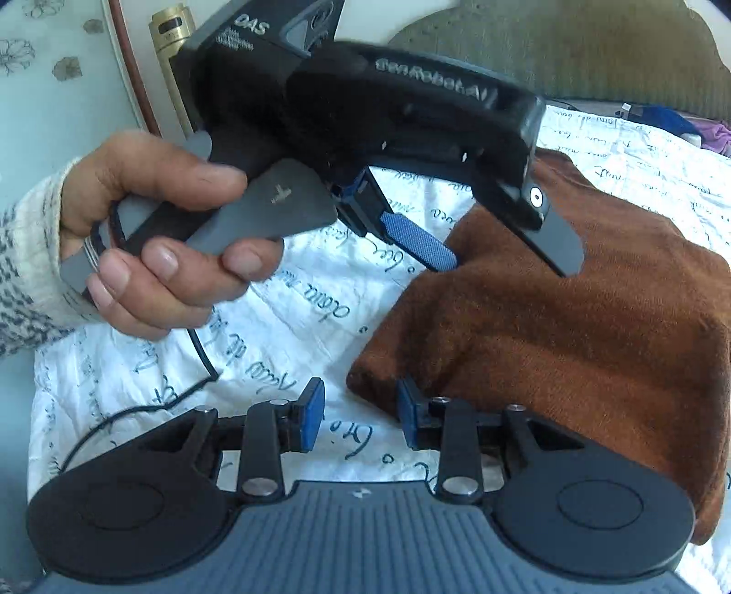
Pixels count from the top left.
**The headboard seen at [547, 46] is how far from the camera, in cm?**
76.2

**Give the depth of the spot at pixel [320, 172] relative to the camera. Measure in cm.**
12.4

**Is the sheet seen at [274, 330] in excess of 10 centimeters from the lens? Write 1 for yes and 0 for no.**
1

**Where along the depth axis is the spot at pixel [141, 257], counting from the camera, in cm?**
10.6

**The spot at pixel [622, 363] is how far from the camera, in cm?**
12.6

**Find the depth of the spot at pixel [558, 221]. Measure in cm.**
11.1

